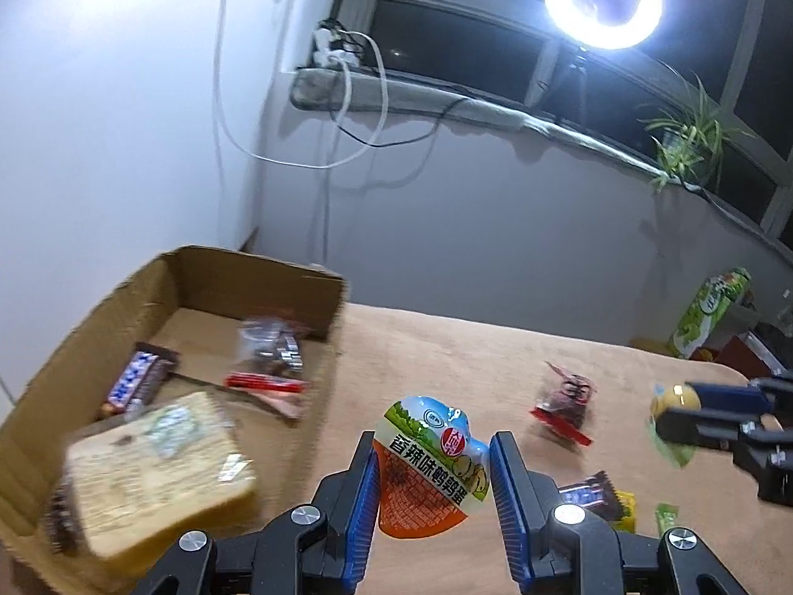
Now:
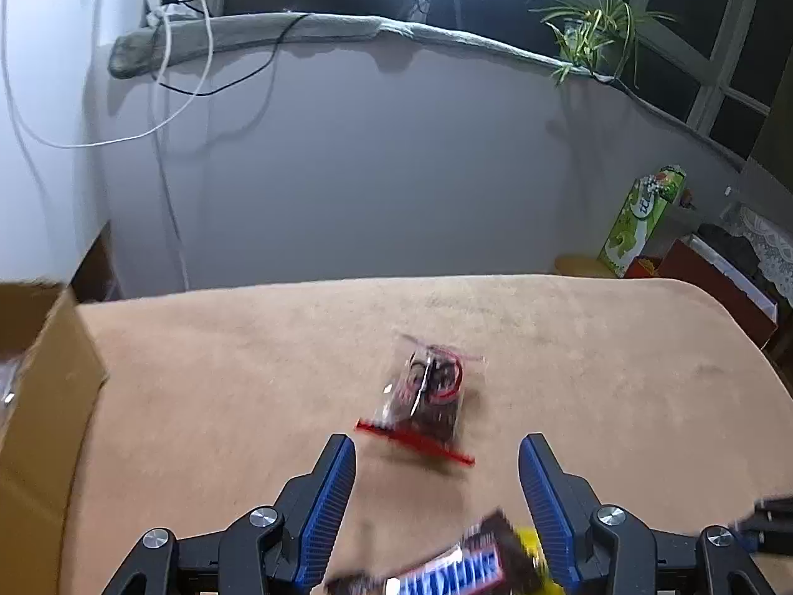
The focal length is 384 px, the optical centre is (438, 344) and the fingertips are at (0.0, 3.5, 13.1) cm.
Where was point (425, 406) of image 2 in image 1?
[571, 405]
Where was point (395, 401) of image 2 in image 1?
[553, 400]
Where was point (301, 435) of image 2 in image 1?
[493, 413]
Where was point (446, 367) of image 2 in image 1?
[584, 387]
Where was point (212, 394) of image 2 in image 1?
[431, 379]
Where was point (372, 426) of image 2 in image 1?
[542, 411]
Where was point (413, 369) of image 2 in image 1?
[565, 385]
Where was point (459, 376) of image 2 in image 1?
[589, 394]
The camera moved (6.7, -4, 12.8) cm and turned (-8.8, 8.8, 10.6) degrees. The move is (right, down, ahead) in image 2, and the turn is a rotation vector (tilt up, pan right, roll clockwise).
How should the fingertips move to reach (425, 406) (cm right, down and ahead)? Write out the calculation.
Same point in image 1: (571, 405)
Lens distortion: too large to triangulate
Estimated depth ≈ 16.7 cm
Right of the camera = (x - centre x) · depth / focal length = (425 - 438) · 16.7 / 384 = -0.6 cm
Down from the camera = (y - centre y) · depth / focal length = (406 - 344) · 16.7 / 384 = 2.7 cm
From the fingertips = (right, down, depth) - fingertips = (-0.6, 2.7, 16.7) - (0.0, 3.5, 13.1) = (-0.6, -0.8, 3.6) cm
Between the fingers? no
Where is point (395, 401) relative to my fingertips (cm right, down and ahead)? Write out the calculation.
Same point in image 1: (553, 400)
Lens distortion: too large to triangulate
Estimated depth ≈ 17.5 cm
Right of the camera = (x - centre x) · depth / focal length = (395 - 438) · 17.5 / 384 = -2.0 cm
Down from the camera = (y - centre y) · depth / focal length = (401 - 344) · 17.5 / 384 = 2.6 cm
From the fingertips = (right, down, depth) - fingertips = (-2.0, 2.6, 17.5) - (0.0, 3.5, 13.1) = (-2.0, -0.9, 4.4) cm
Between the fingers? no
